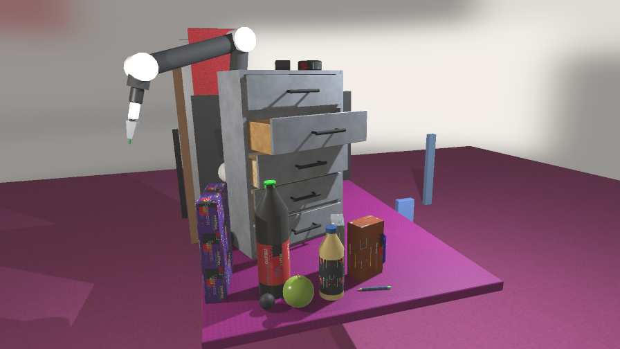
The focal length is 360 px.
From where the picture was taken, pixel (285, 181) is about 45 inches away.
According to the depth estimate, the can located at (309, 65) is 49 inches from the camera.
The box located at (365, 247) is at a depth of 40 inches.
